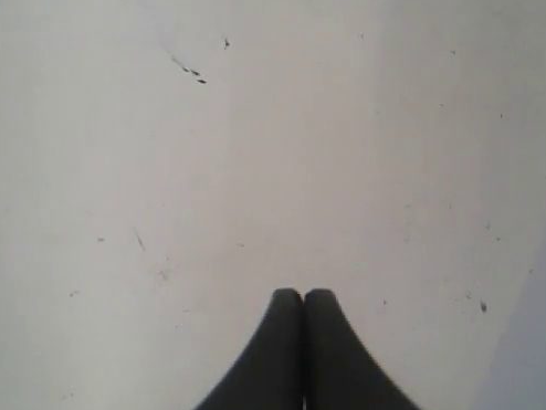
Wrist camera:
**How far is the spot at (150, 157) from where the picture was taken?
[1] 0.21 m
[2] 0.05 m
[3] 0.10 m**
1

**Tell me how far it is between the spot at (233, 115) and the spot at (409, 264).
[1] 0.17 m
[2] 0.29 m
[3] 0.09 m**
3

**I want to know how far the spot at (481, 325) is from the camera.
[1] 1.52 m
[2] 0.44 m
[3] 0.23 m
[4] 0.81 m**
3

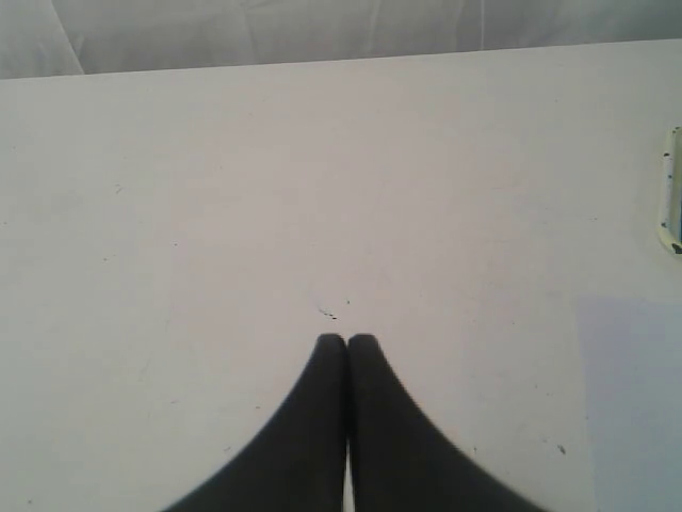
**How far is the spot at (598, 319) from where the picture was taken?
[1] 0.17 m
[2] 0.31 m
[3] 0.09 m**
2

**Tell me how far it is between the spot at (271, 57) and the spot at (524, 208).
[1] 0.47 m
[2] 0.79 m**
1

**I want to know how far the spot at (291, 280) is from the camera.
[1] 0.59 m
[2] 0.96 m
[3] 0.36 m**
3

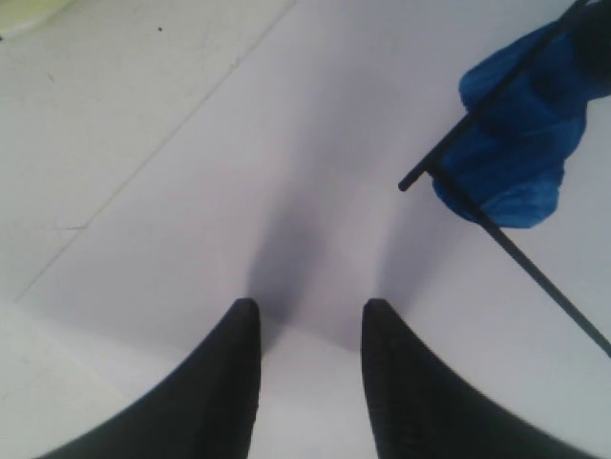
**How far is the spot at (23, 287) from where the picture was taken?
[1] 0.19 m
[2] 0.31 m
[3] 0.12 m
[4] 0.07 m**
3

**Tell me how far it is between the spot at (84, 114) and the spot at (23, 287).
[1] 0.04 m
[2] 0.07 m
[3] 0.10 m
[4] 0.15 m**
1

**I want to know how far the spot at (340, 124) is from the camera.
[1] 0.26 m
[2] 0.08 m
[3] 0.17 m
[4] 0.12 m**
4

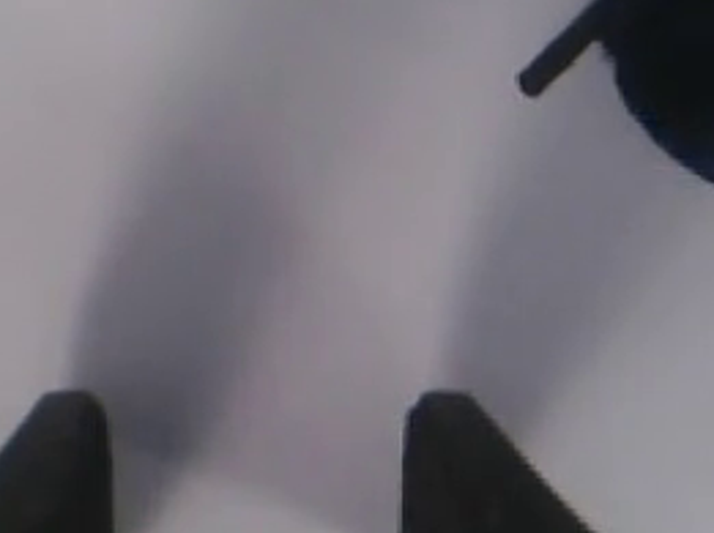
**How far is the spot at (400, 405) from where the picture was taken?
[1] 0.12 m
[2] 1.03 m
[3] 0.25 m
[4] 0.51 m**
1

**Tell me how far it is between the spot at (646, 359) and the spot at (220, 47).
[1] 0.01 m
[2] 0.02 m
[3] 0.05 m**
3

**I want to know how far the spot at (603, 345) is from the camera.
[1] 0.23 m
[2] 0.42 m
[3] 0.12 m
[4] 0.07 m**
3

